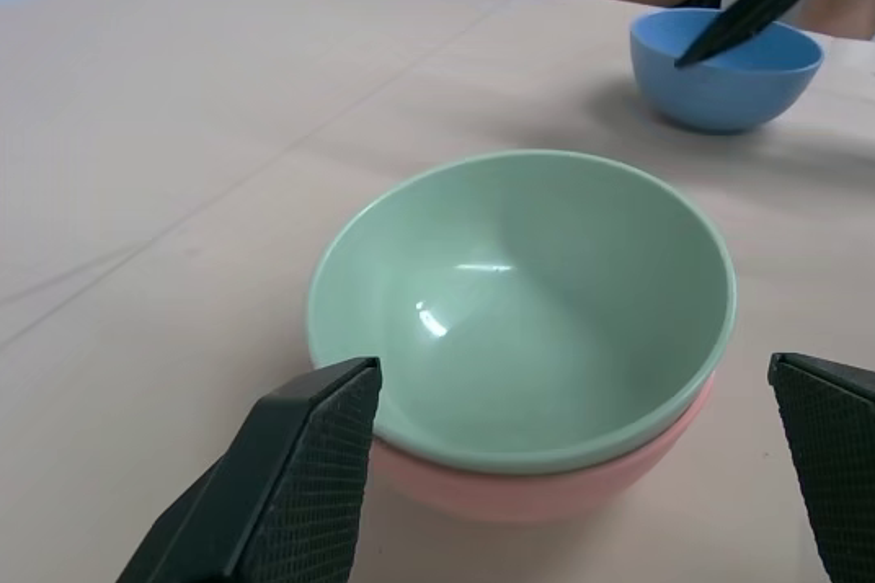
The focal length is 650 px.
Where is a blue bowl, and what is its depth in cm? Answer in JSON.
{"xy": [697, 105], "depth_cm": 42.9}
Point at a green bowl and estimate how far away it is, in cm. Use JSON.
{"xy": [541, 294], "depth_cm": 27.0}
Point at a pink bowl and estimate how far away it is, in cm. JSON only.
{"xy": [472, 497], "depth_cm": 17.5}
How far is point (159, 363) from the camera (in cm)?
27.1
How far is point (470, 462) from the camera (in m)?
0.163
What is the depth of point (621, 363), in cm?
24.4
